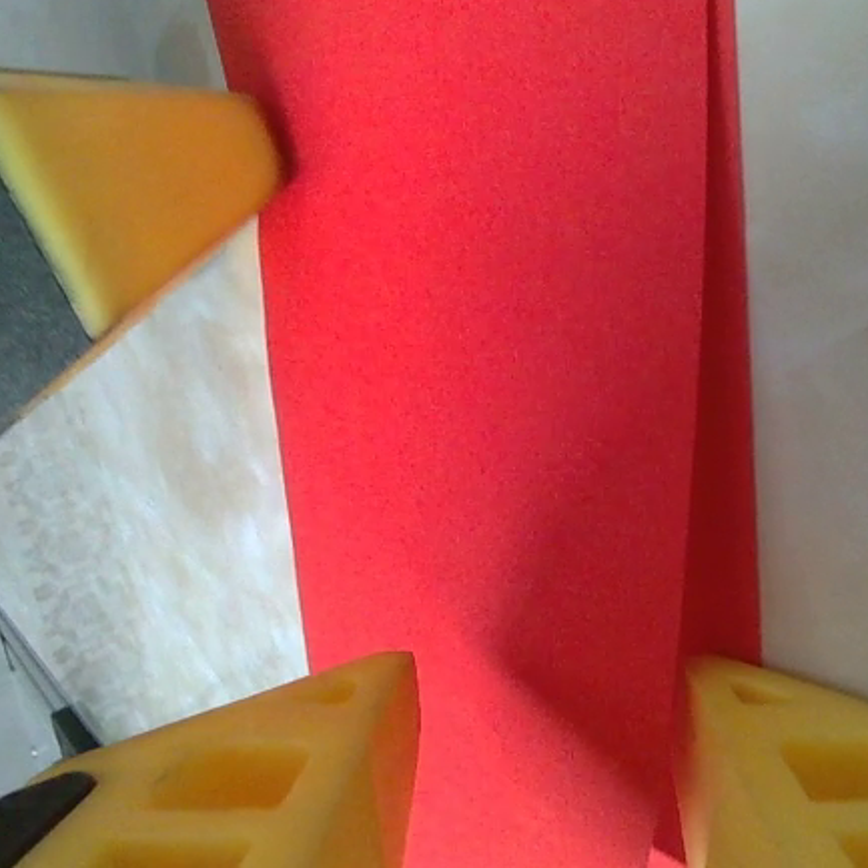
### To aim at the sheet at (482,307), must I shift up or down in what my camera sees? Answer in a sentence.
It's up.

### How far ahead of your fingertips is the sheet at (482,307), counting only the way the gripper faces? Round it. Tell me briefly.
0.03m or so.

